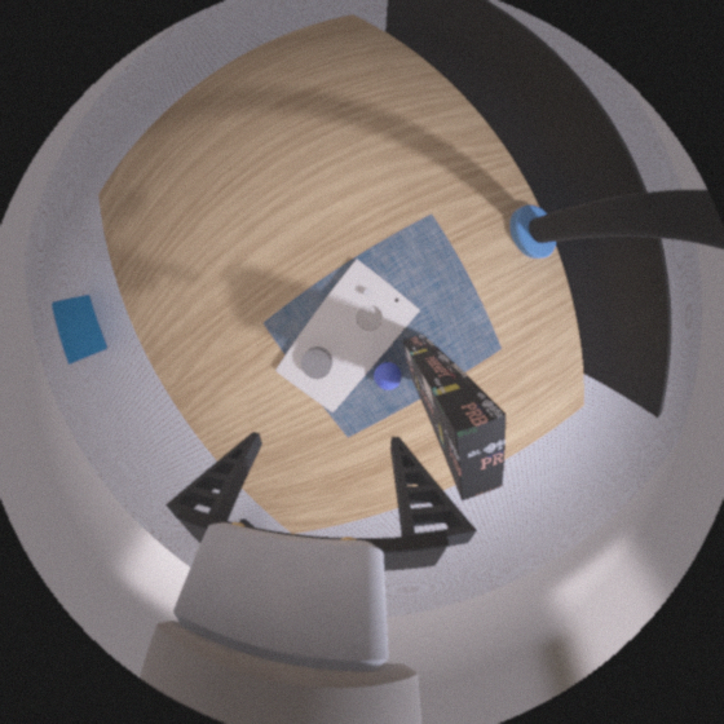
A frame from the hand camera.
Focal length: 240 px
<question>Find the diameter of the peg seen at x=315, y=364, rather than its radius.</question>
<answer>44 mm</answer>
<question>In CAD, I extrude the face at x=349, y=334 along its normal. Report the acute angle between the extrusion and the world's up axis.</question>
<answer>0°</answer>
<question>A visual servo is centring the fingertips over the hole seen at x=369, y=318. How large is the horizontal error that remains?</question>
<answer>44 mm</answer>
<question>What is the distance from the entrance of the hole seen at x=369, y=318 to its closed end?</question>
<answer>11 mm</answer>
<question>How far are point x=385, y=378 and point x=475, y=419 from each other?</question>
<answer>203 mm</answer>
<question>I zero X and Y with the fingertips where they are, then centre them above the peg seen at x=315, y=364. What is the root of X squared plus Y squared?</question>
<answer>57 mm</answer>
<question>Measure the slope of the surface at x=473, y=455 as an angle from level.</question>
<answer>0°</answer>
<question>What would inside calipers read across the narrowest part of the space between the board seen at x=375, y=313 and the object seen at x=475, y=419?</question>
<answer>10 mm</answer>
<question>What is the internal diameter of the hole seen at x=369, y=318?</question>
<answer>37 mm</answer>
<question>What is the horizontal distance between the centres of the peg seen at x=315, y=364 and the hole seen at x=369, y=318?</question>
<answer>98 mm</answer>
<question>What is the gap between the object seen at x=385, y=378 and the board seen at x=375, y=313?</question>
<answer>6 mm</answer>
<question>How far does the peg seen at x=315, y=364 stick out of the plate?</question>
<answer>16 mm</answer>
